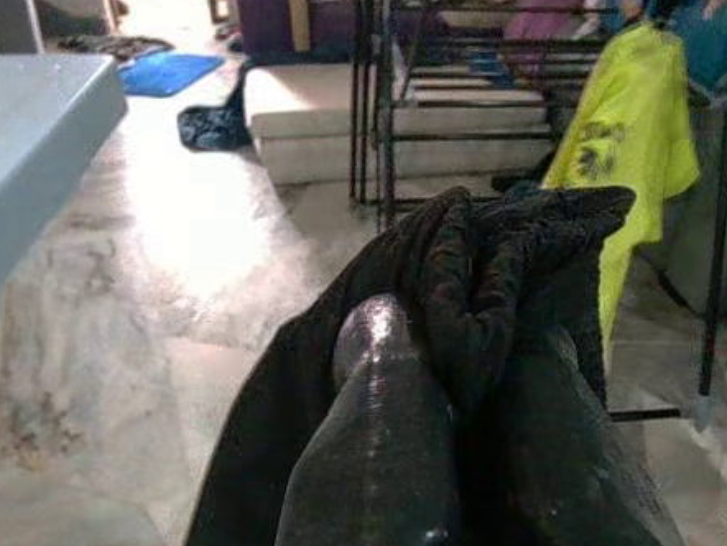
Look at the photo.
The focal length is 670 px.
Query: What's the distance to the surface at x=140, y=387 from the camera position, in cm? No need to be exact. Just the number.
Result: 119
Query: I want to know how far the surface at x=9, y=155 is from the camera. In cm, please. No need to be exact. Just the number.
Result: 37
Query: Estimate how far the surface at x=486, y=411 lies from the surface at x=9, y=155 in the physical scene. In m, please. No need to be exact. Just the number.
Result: 0.37
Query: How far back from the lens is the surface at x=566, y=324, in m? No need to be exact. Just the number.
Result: 0.09
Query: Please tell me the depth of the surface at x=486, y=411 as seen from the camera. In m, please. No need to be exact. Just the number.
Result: 0.07
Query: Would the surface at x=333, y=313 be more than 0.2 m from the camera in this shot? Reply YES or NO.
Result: NO
